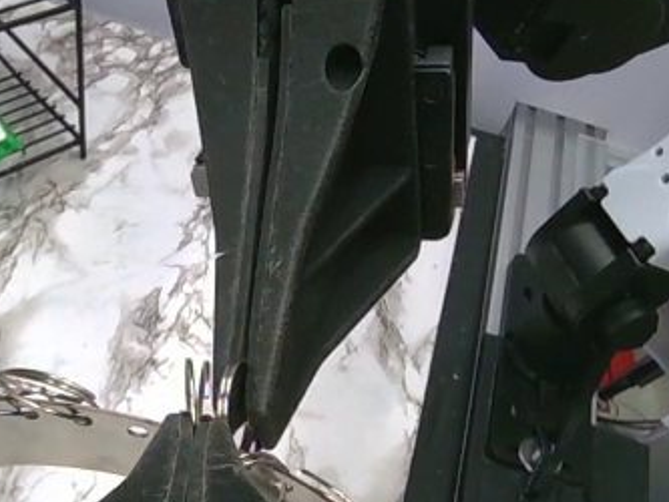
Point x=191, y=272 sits 58.9 centimetres from the camera.
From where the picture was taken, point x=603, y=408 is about 59.6 centimetres away.
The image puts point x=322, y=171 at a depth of 16.8 centimetres.
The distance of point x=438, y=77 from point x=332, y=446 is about 36.8 centimetres.
